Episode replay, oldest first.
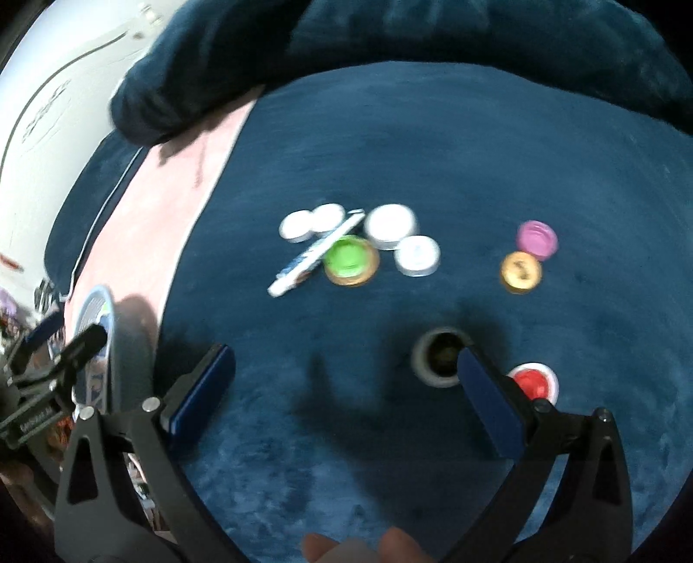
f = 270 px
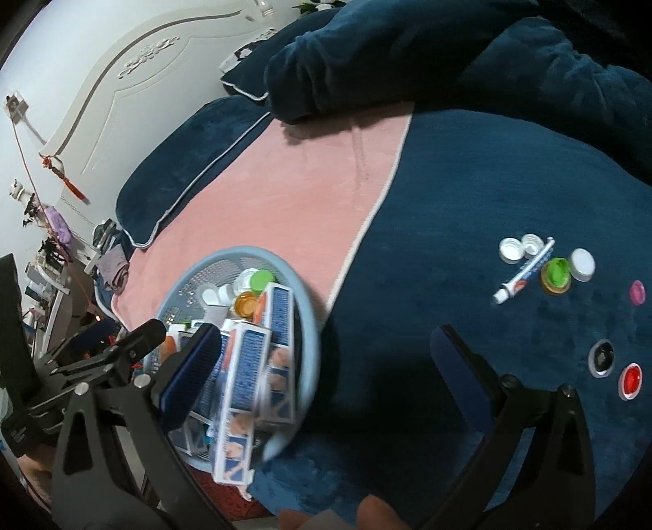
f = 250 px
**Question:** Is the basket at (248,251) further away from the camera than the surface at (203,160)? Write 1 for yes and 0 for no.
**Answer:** 0

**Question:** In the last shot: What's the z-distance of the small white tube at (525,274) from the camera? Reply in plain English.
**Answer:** It's about 0.200 m away.

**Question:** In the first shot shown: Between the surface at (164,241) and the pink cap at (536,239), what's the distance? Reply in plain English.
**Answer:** 0.469 m or so.

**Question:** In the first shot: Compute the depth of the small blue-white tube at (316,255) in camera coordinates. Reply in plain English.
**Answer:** Depth: 0.222 m.

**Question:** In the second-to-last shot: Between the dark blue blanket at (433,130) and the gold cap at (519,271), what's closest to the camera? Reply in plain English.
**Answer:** The gold cap sits closer.

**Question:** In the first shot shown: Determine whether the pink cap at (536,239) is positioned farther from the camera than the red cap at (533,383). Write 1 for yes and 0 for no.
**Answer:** 1

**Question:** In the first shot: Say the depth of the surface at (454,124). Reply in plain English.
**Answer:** I'd say 0.236 m.

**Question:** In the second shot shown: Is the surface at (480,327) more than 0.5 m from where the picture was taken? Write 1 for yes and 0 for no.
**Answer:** 0

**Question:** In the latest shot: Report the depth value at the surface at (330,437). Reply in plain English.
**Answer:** The depth is 0.207 m.

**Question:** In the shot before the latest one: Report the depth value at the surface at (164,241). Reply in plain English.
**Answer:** 0.351 m.

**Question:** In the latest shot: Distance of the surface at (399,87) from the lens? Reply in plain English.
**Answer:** Around 0.384 m.

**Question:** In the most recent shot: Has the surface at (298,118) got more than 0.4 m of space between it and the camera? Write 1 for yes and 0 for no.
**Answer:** 1

